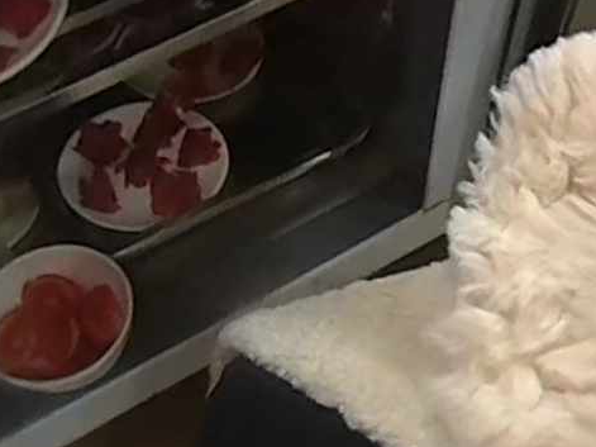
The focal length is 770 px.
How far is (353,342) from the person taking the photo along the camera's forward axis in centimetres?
50.3

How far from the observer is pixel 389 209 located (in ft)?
2.717

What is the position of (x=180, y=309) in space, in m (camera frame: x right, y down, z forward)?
(-0.120, 0.089, 0.783)

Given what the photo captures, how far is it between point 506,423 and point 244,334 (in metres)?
0.456

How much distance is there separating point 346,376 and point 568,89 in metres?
0.368

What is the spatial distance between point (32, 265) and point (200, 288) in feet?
0.566

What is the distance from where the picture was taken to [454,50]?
0.639 metres

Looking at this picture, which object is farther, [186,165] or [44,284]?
[186,165]

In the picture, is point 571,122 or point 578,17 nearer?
point 571,122

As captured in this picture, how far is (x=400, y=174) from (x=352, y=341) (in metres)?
0.370

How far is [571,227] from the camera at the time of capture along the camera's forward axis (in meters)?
0.134

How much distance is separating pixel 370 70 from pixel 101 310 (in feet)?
1.261

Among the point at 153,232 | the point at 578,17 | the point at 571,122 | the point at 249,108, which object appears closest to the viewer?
the point at 571,122

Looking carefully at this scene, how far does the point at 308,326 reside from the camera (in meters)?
0.533

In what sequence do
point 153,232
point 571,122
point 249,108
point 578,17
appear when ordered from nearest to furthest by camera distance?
1. point 571,122
2. point 578,17
3. point 153,232
4. point 249,108

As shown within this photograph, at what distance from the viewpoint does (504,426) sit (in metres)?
0.127

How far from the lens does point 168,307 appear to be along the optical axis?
2.559 ft

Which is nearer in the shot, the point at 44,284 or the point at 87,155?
the point at 44,284

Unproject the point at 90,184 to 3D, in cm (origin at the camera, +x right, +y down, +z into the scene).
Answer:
(-21.5, -3.9, 81.4)

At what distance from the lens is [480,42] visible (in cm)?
63.0

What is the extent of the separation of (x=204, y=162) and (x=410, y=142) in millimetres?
235

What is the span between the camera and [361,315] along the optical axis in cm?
52.0

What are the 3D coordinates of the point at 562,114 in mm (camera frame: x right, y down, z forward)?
(48, -20, 139)
